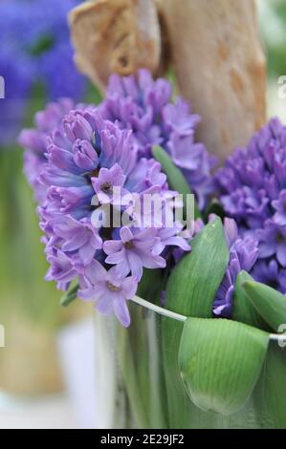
Between point (x=166, y=60) and point (x=117, y=344), the nearer to the camera turns out to be point (x=117, y=344).
The depth of the cluster of small flowers seen at (x=73, y=190) is 0.530 m.
From the camera's viewpoint, the farther of point (x=145, y=130) and point (x=84, y=223) is point (x=145, y=130).
The direct distance between the cluster of small flowers seen at (x=73, y=190) and point (x=145, y=130) works out to 0.112 m.
In the real scene, the broad green leaf seen at (x=190, y=302) and point (x=117, y=344) are separated by 0.072 m, point to point.
From the viewpoint of this photo, the broad green leaf seen at (x=190, y=302) is 0.551 m away.
Point (x=84, y=223) lies at a distance from point (x=166, y=60) of about 0.222 m.
